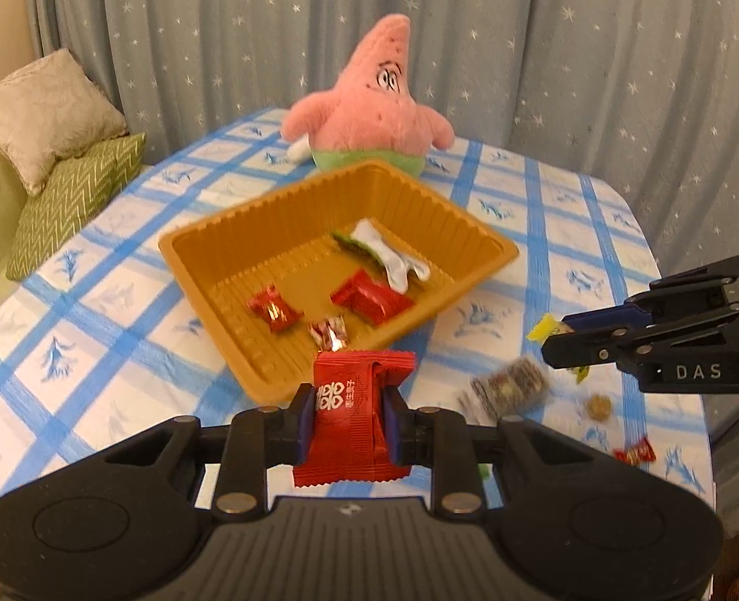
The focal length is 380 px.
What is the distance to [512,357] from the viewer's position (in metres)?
0.334

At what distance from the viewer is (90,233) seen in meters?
0.413

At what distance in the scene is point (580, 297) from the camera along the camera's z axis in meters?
0.397

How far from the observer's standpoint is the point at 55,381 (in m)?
0.261

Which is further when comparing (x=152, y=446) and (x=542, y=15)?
(x=542, y=15)

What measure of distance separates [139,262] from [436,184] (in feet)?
1.400

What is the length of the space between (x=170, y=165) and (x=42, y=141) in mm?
624

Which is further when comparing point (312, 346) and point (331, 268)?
point (331, 268)

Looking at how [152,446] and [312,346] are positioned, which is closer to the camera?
[152,446]

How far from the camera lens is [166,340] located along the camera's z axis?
313 mm

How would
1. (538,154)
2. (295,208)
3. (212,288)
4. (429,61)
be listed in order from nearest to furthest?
(212,288) < (295,208) < (429,61) < (538,154)

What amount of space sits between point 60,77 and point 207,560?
4.574 ft

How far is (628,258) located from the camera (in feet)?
1.523

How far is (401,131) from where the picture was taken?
1.453 feet

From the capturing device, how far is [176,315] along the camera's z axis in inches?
13.20

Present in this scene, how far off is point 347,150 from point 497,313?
0.873 ft

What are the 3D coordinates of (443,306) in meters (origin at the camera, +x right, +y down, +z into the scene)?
(0.058, 0.004, 0.296)

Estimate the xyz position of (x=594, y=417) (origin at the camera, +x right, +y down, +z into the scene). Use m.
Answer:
(0.200, 0.103, 0.285)

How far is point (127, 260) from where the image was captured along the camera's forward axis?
0.385m

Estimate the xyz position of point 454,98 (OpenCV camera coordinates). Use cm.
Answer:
(17.3, -40.0, 67.4)

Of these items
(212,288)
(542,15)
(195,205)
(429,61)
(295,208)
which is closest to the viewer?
(212,288)

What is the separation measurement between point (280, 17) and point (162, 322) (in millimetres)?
733

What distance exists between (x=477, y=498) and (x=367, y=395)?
8.3 centimetres
